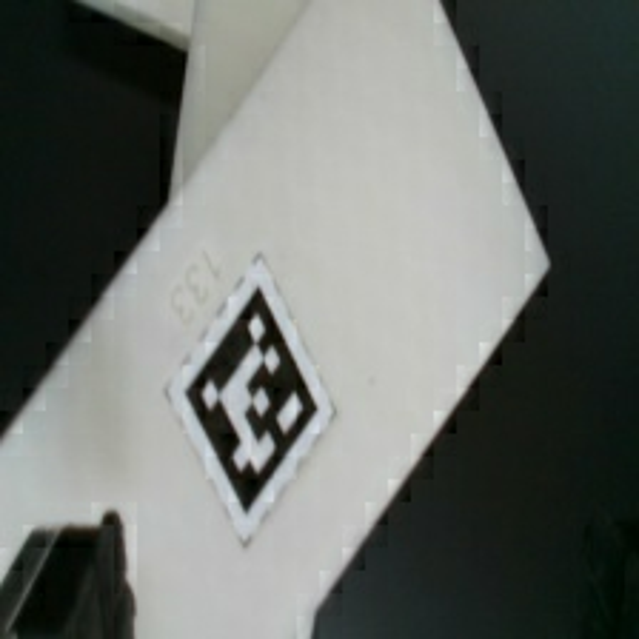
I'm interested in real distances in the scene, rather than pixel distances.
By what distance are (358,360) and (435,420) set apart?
0.020 m

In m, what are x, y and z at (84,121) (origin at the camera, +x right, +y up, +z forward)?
(-0.127, 0.058, 0.239)

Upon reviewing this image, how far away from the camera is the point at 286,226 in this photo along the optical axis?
0.318 ft

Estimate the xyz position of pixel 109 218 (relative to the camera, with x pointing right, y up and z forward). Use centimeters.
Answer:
(-11.6, 2.9, 24.4)

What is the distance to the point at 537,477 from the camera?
0.252 meters

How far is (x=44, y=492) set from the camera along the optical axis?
0.093 m

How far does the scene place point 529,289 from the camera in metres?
0.105

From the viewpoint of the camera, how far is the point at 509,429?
0.248 m

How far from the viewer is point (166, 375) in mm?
95

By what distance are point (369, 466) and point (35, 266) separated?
21.9cm

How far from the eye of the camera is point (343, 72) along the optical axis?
3.80 inches

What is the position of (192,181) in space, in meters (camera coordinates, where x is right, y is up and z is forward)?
(-0.027, 0.016, 0.094)

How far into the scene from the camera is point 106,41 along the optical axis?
0.238 m

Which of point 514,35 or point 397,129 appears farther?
point 514,35

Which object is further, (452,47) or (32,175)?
(32,175)

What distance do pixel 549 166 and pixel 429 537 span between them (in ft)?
0.418

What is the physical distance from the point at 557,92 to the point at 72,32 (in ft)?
0.821

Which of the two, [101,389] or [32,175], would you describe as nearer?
[101,389]

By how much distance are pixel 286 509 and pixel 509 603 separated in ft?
0.676

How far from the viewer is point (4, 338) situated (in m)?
0.243
